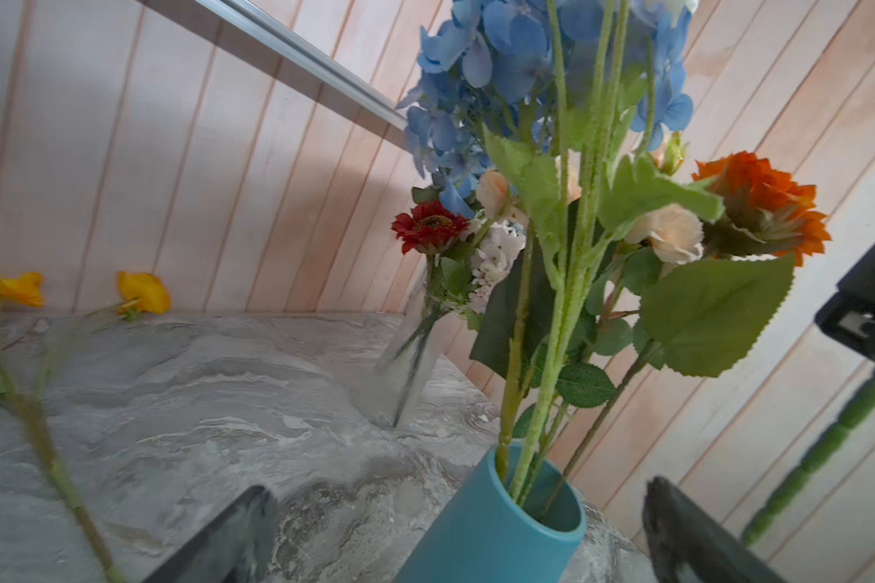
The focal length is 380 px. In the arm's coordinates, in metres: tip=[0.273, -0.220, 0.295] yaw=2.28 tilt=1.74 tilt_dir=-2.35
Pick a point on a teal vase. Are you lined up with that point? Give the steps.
Teal vase: pixel (488, 544)
Going straight down, the gripper lands: below the picture
Gap right in the picture ≈ 0.072 m
Gap up in the picture ≈ 0.095 m
Picture right, in the arm's axes = (cos(yaw), sin(yaw)) = (cos(2.28), sin(2.28)) = (-0.651, 0.759)
Picture up, in the arm's axes = (-sin(yaw), cos(yaw)) = (-0.759, -0.651)
Move = gap right × picture right + gap up × picture up = 0.072 × (-0.651, 0.759) + 0.095 × (-0.759, -0.651) = (-0.119, -0.007) m
Goal = tip + move = (0.273, -0.220) + (-0.119, -0.007) = (0.154, -0.227) m
Length of the move = √((-0.119)² + (-0.007)²) = 0.119 m
Lined up (within 0.02 m)? 0.119 ≥ 0.02, so no
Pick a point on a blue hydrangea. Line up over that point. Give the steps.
Blue hydrangea: pixel (516, 39)
Going straight down, the gripper lands: below the picture
Gap right in the picture ≈ -0.032 m
Gap up in the picture ≈ 0.127 m
Picture right, in the arm's axes = (cos(yaw), sin(yaw)) = (cos(2.28), sin(2.28)) = (-0.651, 0.759)
Picture up, in the arm's axes = (-sin(yaw), cos(yaw)) = (-0.759, -0.651)
Move = gap right × picture right + gap up × picture up = -0.032 × (-0.651, 0.759) + 0.127 × (-0.759, -0.651) = (-0.076, -0.107) m
Goal = tip + move = (0.273, -0.220) + (-0.076, -0.107) = (0.197, -0.327) m
Length of the move = √((-0.076)² + (-0.107)²) = 0.131 m
Lined up already (within 0.02 m)? 0.131 ≥ 0.02, so no
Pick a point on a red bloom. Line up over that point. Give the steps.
Red bloom: pixel (430, 226)
Going straight down, the gripper lands: below the picture
Gap right in the picture ≈ -0.031 m
Gap up in the picture ≈ 0.356 m
Picture right, in the arm's axes = (cos(yaw), sin(yaw)) = (cos(2.28), sin(2.28)) = (-0.651, 0.759)
Picture up, in the arm's axes = (-sin(yaw), cos(yaw)) = (-0.759, -0.651)
Move = gap right × picture right + gap up × picture up = -0.031 × (-0.651, 0.759) + 0.356 × (-0.759, -0.651) = (-0.250, -0.255) m
Goal = tip + move = (0.273, -0.220) + (-0.250, -0.255) = (0.023, -0.475) m
Length of the move = √((-0.250)² + (-0.255)²) = 0.357 m
Lined up already (within 0.02 m)? 0.357 ≥ 0.02, so no
